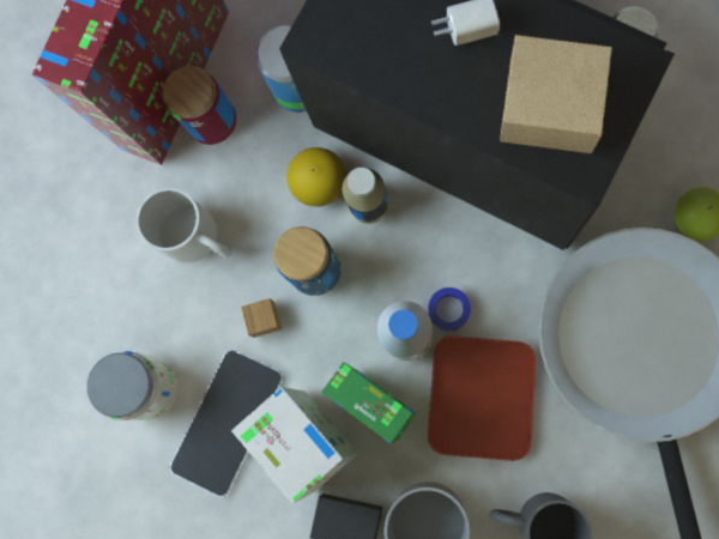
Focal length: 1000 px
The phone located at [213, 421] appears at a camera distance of 116.8cm.
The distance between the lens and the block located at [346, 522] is 110.2cm.
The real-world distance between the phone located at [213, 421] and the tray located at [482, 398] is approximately 31.2cm.
